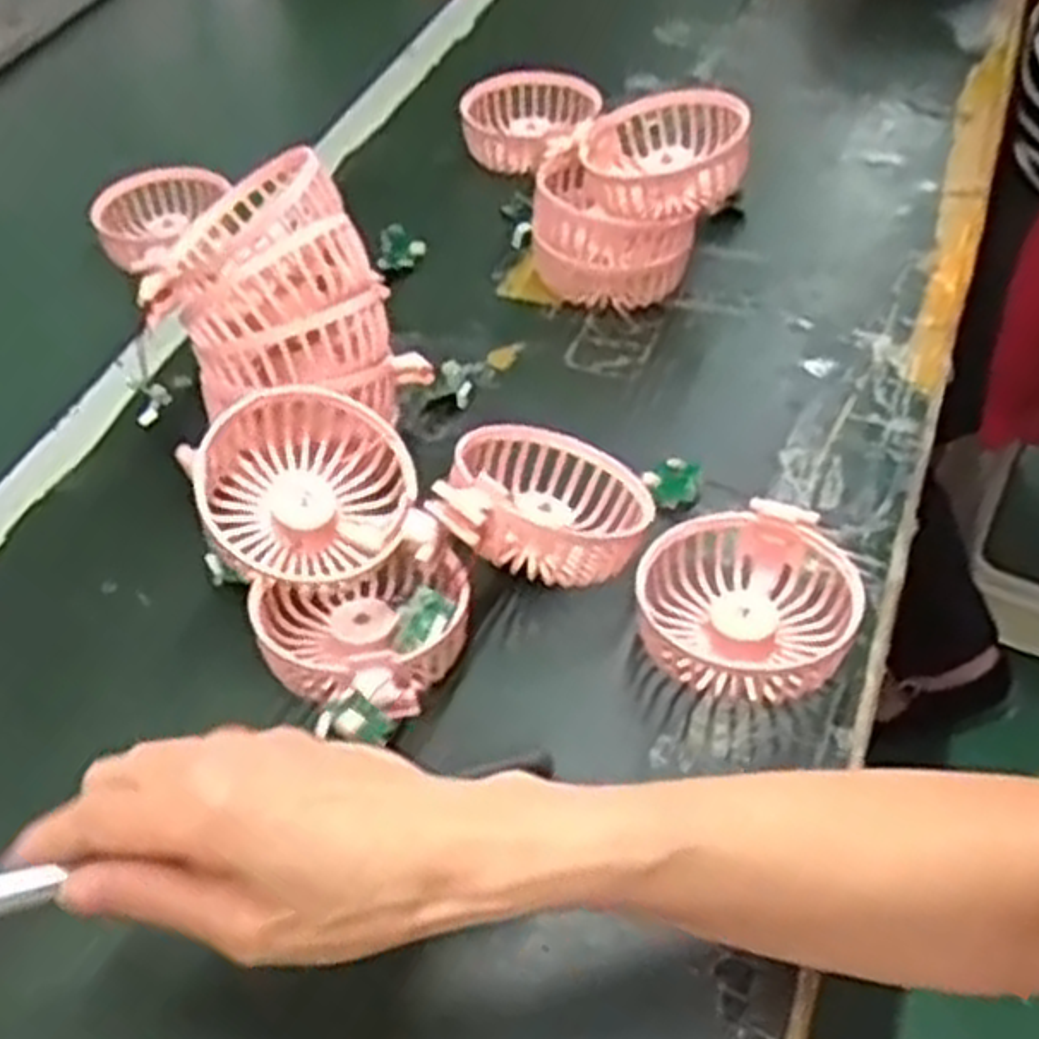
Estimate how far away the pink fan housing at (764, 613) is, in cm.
52.2
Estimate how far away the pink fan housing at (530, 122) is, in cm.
82.7
